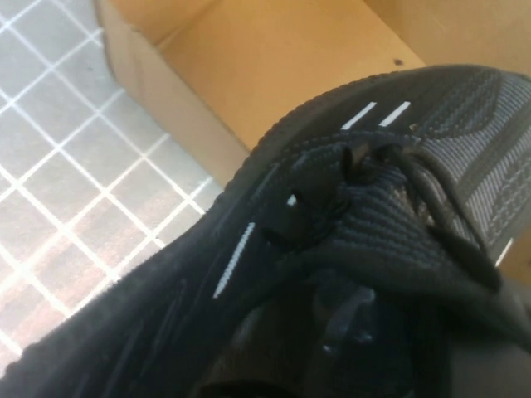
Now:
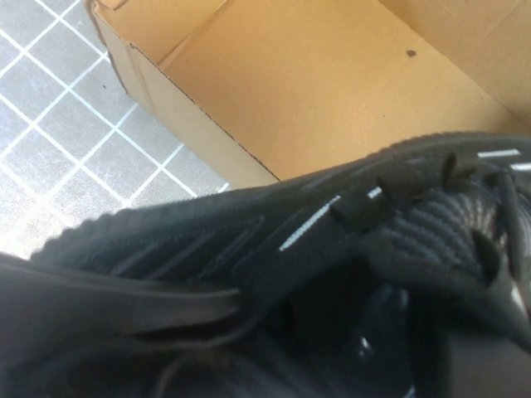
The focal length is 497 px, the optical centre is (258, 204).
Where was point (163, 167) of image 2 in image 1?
[146, 156]
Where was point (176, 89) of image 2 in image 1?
[176, 78]
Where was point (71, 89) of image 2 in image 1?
[55, 68]
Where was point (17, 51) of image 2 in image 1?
[1, 25]
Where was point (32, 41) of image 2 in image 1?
[17, 14]
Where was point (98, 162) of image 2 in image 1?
[78, 147]
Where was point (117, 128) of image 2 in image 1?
[100, 112]
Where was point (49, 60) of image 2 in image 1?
[33, 36]
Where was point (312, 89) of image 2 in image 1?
[301, 91]
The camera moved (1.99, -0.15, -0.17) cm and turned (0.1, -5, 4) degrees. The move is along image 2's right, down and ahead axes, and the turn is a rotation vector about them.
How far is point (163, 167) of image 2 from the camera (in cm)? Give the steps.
Same point in image 1: (146, 156)
Lens distortion: small
Without the rotation = (146, 156) rotated by (-0.1, 5, -4) degrees = (188, 164)
Parallax in x = 188 - 163 = 25 px
Pixels from centre = 188 - 258 = -70 px
Depth = (focal length * move right - pixels from centre * move ahead) / parallax = (497 * 1.99 - (-70) * (-0.17)) / 25 = (989.03 - 11.9) / 25 = 977.13 / 25 = 39.1 cm
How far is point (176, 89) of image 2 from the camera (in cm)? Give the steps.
Same point in image 1: (176, 78)
Lens distortion: small
Without the rotation = (176, 78) rotated by (-0.1, 5, -4) degrees = (212, 85)
Parallax in x = 212 - 176 = 36 px
Pixels from centre = 212 - 258 = -46 px
Depth = (focal length * move right - pixels from centre * move ahead) / parallax = (497 * 1.99 - (-46) * (-0.17)) / 36 = (989.03 - 7.82) / 36 = 981.21 / 36 = 27.3 cm
